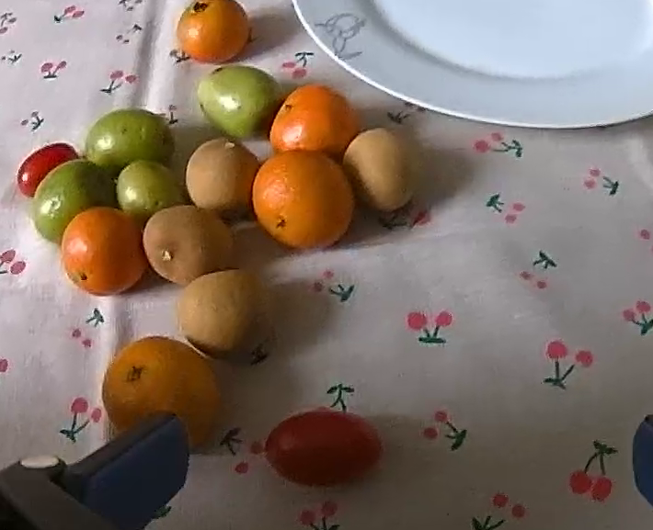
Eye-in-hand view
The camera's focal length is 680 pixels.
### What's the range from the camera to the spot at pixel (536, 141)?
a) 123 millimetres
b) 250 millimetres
b

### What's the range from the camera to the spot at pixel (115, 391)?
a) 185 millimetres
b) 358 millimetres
a

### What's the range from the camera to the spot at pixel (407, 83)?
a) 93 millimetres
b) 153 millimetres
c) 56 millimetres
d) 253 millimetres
d

